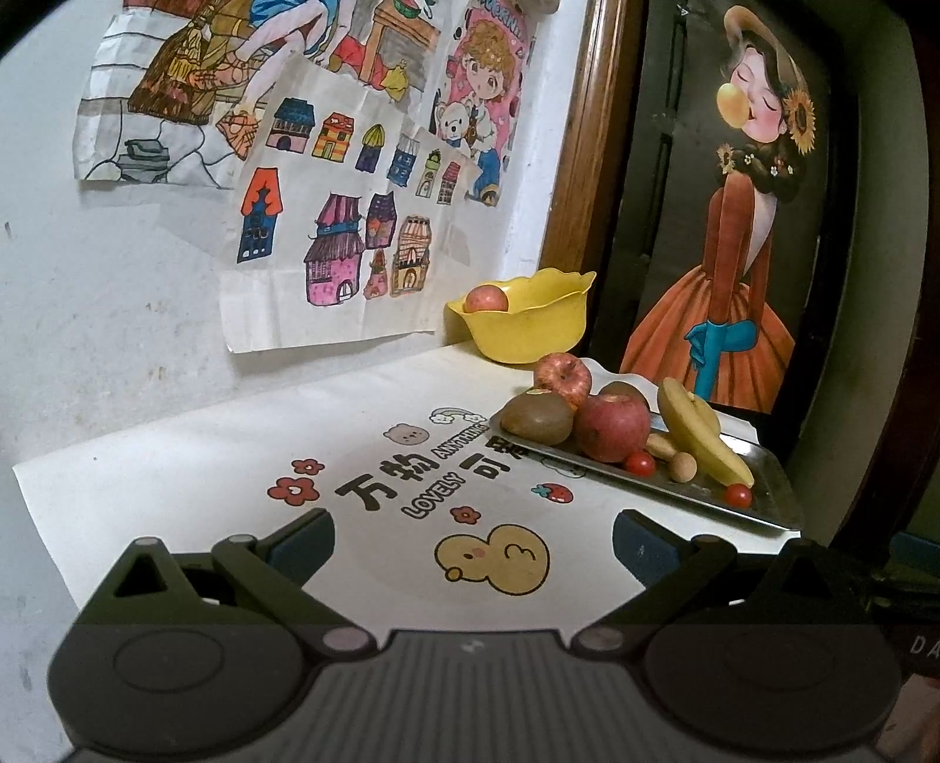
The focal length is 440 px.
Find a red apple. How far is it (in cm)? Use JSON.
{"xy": [611, 425], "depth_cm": 34.5}
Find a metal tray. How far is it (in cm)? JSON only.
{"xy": [775, 507], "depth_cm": 32.9}
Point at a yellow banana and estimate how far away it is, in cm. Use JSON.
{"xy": [690, 430], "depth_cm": 36.1}
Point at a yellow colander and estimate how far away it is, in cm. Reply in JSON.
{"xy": [546, 318], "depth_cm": 54.9}
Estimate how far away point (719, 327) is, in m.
1.00
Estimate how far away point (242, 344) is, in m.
0.31
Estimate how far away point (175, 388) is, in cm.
27.7
